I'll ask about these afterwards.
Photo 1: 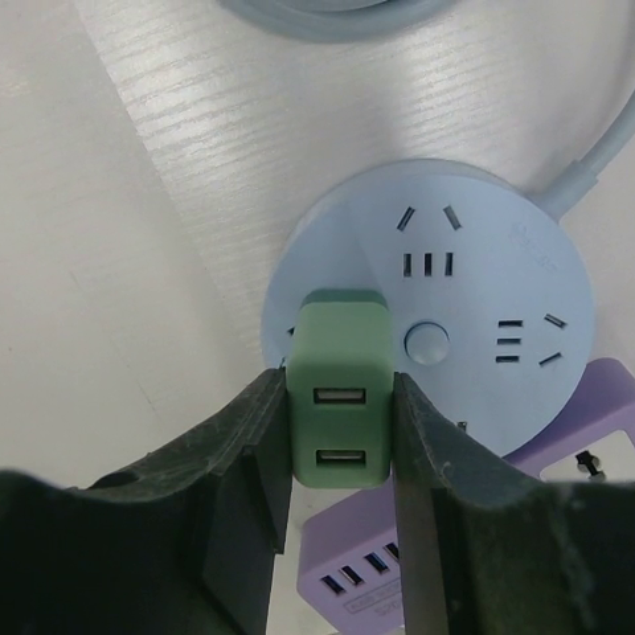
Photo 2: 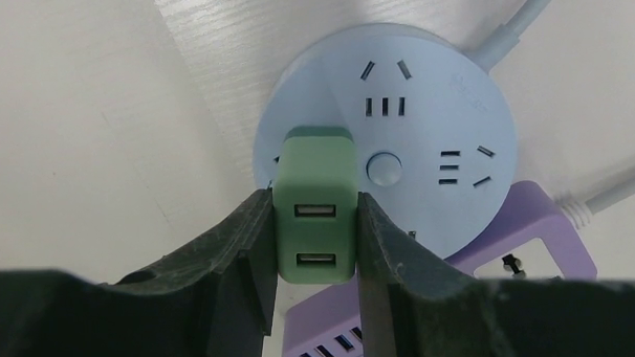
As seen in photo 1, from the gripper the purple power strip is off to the right.
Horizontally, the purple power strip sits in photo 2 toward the right.
